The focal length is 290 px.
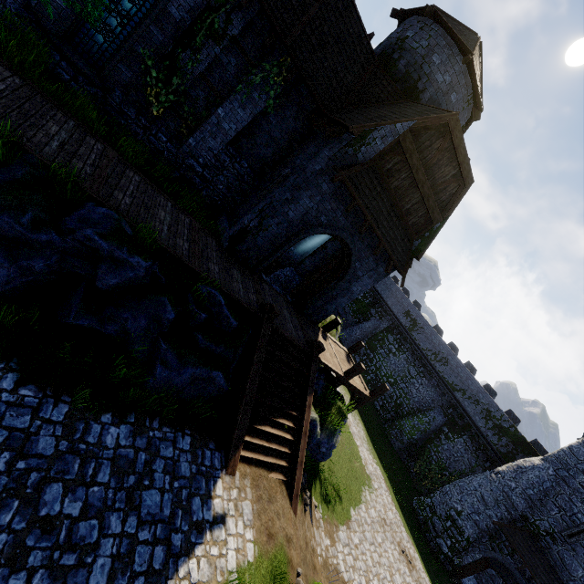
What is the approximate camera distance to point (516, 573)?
1919 centimetres

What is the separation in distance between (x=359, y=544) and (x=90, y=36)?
22.3m

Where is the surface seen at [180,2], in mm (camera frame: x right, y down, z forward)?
(-3314, -8589, 8656)

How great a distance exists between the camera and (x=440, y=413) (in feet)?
94.8

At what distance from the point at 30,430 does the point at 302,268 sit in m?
13.0

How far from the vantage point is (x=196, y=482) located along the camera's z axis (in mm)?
6492

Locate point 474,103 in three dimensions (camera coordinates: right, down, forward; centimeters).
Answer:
(812, -836, 1296)

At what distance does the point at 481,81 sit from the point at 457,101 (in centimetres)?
195

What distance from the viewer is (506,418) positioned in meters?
25.7

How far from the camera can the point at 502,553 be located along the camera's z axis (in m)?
20.1

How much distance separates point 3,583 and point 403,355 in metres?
35.6

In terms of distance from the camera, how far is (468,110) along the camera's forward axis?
1337 centimetres

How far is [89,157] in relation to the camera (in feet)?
23.2

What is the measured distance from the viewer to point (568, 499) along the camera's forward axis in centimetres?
1959

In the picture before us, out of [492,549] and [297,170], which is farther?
[492,549]

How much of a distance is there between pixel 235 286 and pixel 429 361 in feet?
95.9

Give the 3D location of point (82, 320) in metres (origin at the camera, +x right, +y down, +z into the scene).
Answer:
(-4.19, 0.57, 5.84)

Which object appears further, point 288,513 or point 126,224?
point 288,513

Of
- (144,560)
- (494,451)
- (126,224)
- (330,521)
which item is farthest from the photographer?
(494,451)

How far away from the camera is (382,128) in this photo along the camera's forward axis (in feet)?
30.8

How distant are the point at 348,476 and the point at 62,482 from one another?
16.0m

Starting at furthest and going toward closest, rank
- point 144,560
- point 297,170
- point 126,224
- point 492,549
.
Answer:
point 492,549, point 297,170, point 126,224, point 144,560
